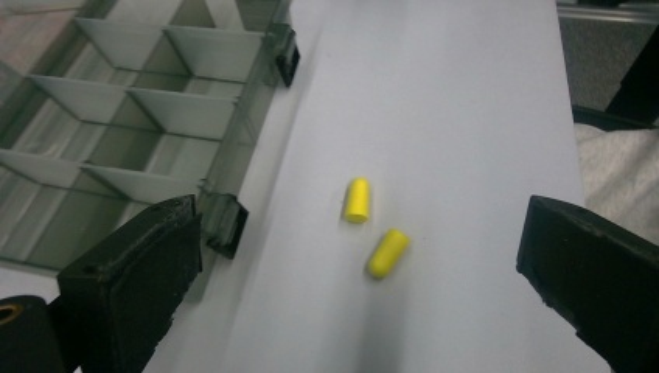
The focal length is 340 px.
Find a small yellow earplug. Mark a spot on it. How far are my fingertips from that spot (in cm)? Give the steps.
Where the fingertips would meet: at (358, 209), depth ≈ 11.4 cm
Small yellow earplug: at (394, 243), depth ≈ 16.9 cm
Ahead = object depth - fingertip depth = 16.9 - 11.4 = 5.5 cm
Right of the fingertips ≈ 2.3 cm
Down from the fingertips ≈ 2.1 cm
Total distance = √(ahead² + right² + down²) = √(5.5² + 2.3² + 2.1²) = 6.3 cm
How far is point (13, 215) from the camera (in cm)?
19.7
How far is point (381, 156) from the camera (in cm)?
20.3
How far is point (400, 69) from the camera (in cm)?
23.2
